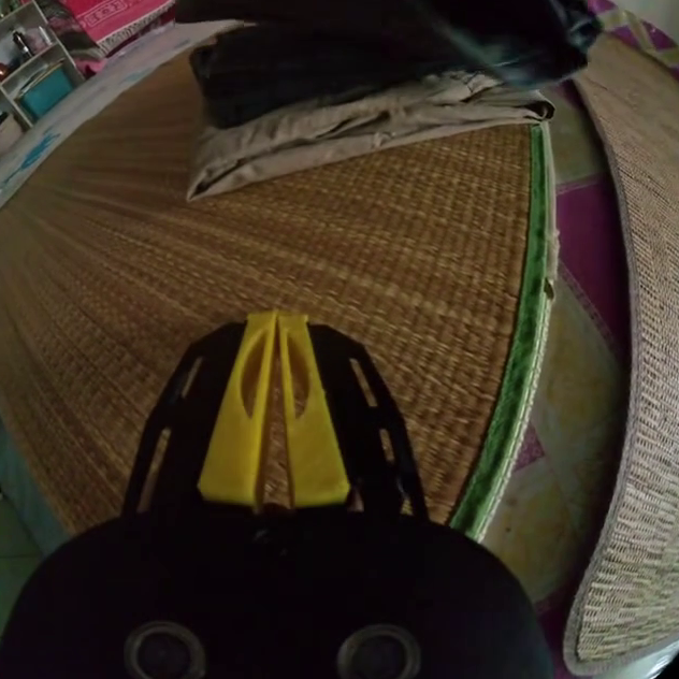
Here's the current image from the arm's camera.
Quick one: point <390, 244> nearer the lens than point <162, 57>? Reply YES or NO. YES
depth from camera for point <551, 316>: 195 millimeters
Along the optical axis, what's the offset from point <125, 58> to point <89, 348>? -738 millimeters
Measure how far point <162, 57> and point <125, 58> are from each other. 830 millimeters
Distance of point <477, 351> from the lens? 190 millimeters
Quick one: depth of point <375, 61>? 252 millimeters
